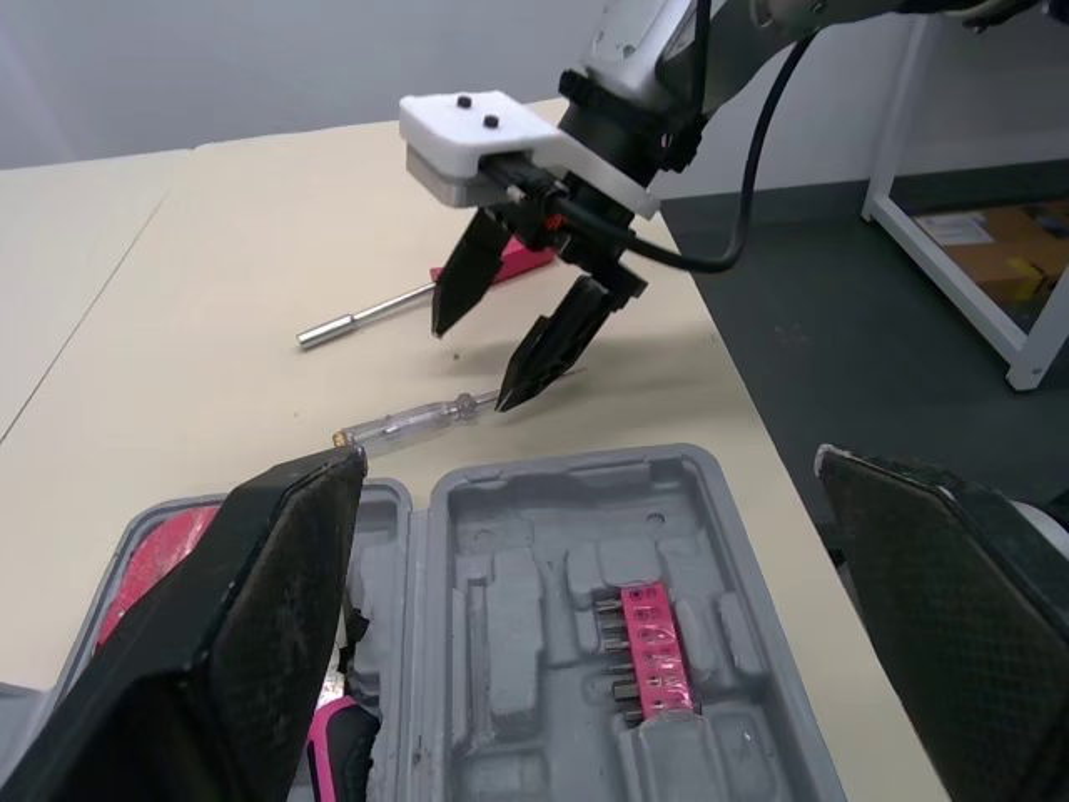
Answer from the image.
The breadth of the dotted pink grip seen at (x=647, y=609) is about 1.6 cm.
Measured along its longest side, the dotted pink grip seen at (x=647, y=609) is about 4.1 cm.
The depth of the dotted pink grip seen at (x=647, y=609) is 22.7 cm.
